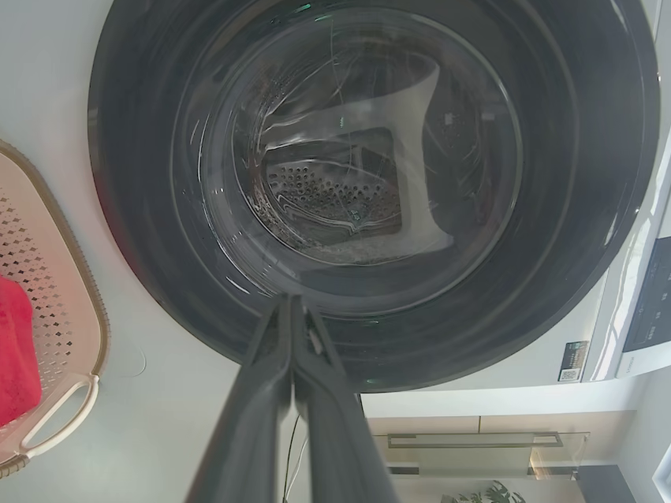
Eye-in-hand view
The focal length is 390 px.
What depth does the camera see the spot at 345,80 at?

Somewhere near 0.354 meters.

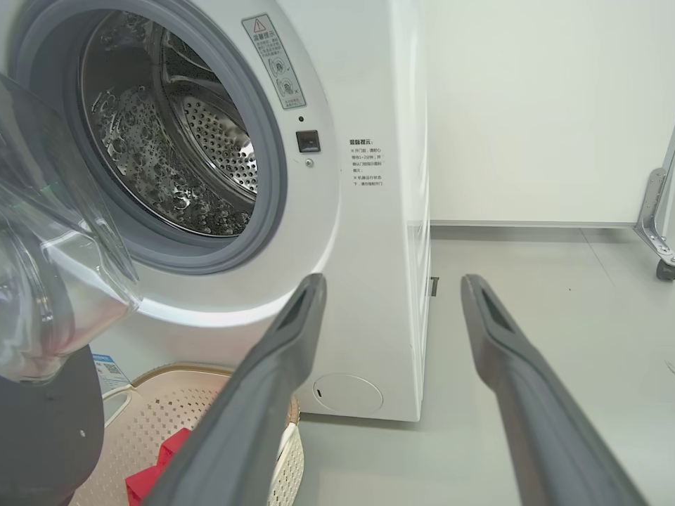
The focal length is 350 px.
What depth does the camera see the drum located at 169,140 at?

Somewhere near 0.803 meters.

